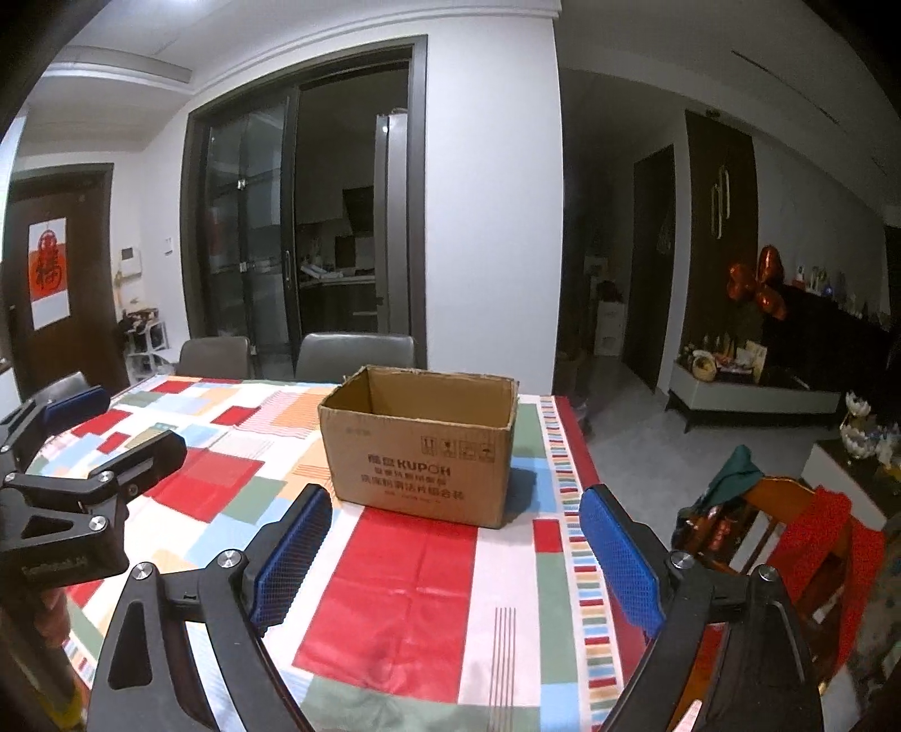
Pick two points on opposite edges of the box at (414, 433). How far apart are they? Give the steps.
True size ≈ 20.7 cm
Edge pixels: (405, 513), (422, 370)
Apparent size = √((422 − 405)² + (513 − 370)²) = 144 px
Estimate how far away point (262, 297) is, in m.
1.719
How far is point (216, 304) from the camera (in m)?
1.762
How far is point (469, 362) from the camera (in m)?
1.621
